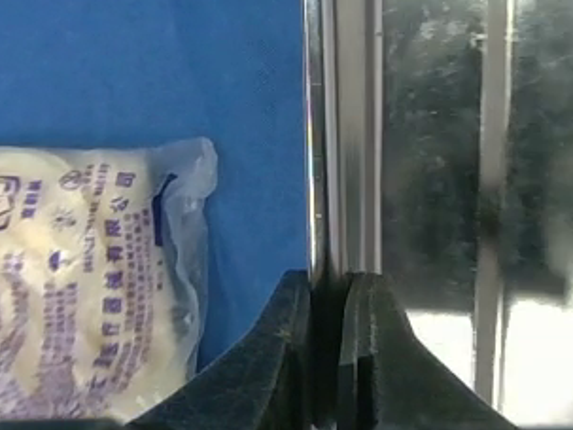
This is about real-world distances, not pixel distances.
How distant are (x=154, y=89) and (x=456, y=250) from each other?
0.085 meters

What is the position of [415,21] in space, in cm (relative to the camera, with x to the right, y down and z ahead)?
(2.9, -4.3, 16.3)

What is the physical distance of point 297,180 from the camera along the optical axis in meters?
0.186

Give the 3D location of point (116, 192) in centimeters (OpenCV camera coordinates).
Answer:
(-4.0, -0.5, 18.1)

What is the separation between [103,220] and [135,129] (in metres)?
0.028

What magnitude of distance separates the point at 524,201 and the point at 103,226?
3.86 inches

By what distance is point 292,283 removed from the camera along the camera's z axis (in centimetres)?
13.6

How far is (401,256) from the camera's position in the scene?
179mm

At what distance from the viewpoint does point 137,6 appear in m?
0.185

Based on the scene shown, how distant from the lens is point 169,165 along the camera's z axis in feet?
0.618

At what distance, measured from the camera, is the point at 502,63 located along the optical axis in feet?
0.532

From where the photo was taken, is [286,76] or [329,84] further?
[286,76]

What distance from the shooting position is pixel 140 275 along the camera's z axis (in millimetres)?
181

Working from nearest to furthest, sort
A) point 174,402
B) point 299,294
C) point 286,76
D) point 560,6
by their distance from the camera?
point 174,402 < point 299,294 < point 560,6 < point 286,76

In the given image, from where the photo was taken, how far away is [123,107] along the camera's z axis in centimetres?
19.3

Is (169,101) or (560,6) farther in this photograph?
(169,101)

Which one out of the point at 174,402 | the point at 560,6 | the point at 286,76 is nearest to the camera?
the point at 174,402

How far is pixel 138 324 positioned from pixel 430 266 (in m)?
0.070

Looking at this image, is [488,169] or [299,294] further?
[488,169]

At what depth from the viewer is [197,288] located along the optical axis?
19.1cm

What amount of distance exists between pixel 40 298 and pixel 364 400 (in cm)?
11.2

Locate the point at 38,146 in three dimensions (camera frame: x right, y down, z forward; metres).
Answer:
(-0.063, -0.018, 0.198)

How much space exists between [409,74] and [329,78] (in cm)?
4.1
